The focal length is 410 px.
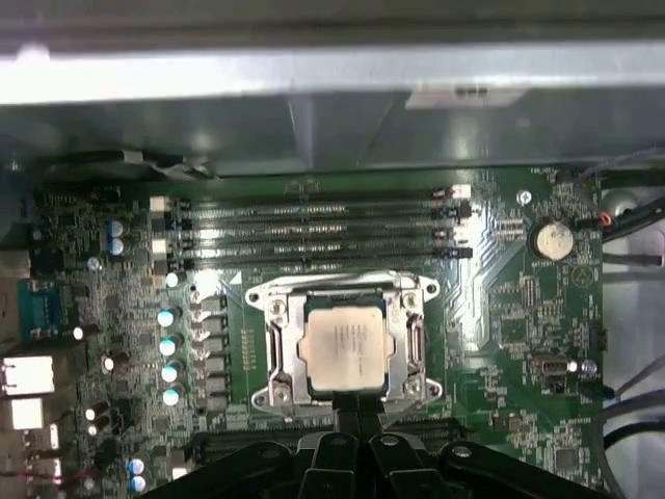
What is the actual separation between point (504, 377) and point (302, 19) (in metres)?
0.218

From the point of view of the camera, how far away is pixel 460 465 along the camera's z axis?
0.105 meters

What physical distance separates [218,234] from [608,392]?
0.221 meters

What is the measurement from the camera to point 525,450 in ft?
0.755

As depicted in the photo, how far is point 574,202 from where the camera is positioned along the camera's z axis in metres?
0.224

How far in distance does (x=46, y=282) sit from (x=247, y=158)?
0.419 ft

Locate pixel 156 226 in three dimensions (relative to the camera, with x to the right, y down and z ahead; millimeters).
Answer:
(-86, -14, 199)

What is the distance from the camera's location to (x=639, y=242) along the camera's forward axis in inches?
9.53

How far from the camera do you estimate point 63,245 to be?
21.6 cm

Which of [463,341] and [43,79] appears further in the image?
[463,341]

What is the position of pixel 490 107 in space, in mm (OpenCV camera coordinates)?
(46, -42, 118)

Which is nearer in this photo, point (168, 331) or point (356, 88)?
point (356, 88)

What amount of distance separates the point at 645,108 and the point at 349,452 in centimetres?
13.3

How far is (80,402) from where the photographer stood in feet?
0.719

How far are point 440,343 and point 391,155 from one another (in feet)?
0.351

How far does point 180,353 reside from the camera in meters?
0.221

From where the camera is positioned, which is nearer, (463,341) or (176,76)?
(176,76)

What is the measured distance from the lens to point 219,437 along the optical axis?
22.0 centimetres

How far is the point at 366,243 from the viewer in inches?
8.61

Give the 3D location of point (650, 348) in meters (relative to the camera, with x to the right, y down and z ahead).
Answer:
(0.191, 0.057, 0.244)
